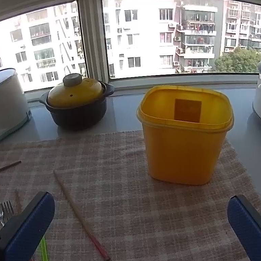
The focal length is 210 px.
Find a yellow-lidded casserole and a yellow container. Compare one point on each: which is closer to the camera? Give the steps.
Yellow-lidded casserole: at (78, 102), depth ≈ 46.2 cm
Yellow container: at (183, 137), depth ≈ 28.7 cm
Compare the depths: 28.7 < 46.2
Closer to the camera: yellow container
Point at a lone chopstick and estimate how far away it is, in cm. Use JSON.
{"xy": [80, 217], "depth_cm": 31.2}
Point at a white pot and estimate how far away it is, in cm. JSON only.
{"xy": [0, 105], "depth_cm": 45.1}
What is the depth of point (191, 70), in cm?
70.0
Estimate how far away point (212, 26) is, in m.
0.60
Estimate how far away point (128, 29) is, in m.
0.59
